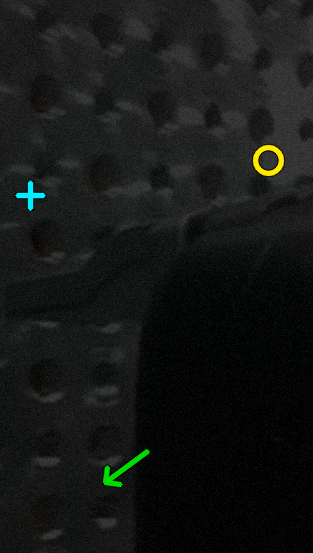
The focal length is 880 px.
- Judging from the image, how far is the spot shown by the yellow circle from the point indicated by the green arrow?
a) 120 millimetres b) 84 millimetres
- b
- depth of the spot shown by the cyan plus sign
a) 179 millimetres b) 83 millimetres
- a
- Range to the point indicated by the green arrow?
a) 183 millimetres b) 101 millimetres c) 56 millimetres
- a
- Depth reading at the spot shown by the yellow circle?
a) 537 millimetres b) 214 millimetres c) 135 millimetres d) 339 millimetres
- b
